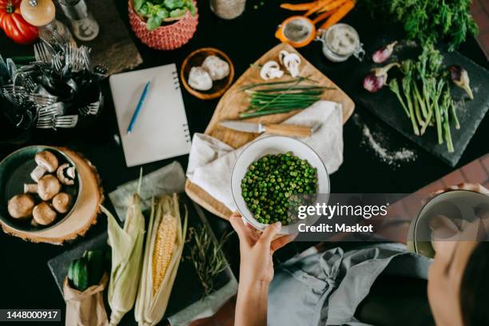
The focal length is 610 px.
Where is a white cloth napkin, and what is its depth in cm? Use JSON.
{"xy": [224, 155], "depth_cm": 128.2}
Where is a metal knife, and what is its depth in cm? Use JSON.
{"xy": [269, 128], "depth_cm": 128.5}
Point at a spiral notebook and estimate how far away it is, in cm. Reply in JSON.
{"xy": [152, 116], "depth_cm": 131.1}
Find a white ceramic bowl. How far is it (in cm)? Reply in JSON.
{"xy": [273, 149], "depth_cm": 126.5}
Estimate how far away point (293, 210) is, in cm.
122.9
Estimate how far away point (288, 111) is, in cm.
131.4
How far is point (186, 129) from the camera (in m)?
1.315
